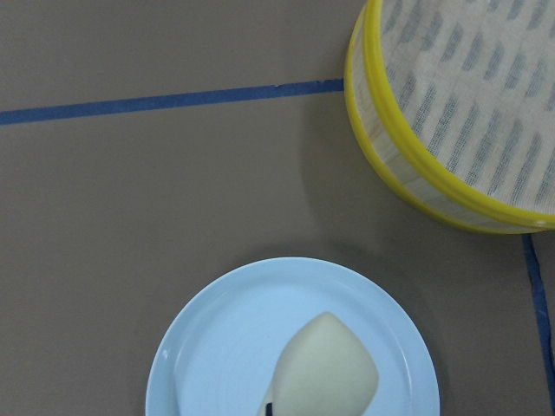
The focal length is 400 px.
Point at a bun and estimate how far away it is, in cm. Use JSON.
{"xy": [330, 371], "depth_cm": 15.6}
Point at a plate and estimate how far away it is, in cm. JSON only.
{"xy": [217, 356], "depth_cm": 26.3}
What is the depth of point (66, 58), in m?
0.29
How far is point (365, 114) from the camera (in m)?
0.26
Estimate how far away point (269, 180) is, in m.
0.29
